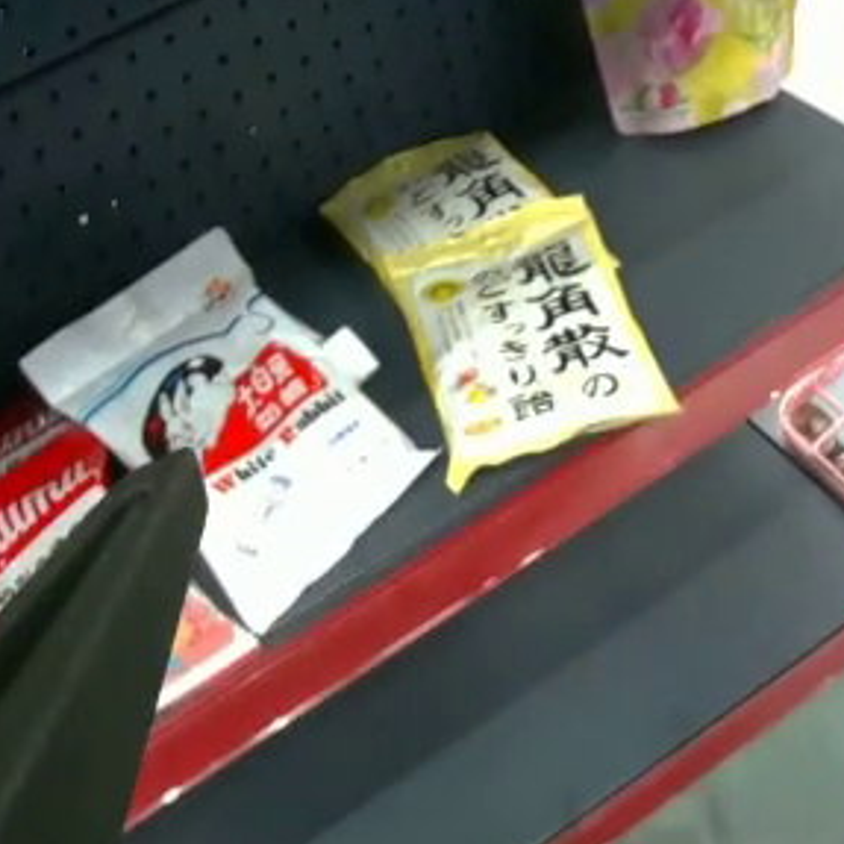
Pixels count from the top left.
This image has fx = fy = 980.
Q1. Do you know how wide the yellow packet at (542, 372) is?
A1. I'd put it at 12.6 centimetres.

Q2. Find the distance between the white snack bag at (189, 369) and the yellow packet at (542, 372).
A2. I'd say 20.4 centimetres.

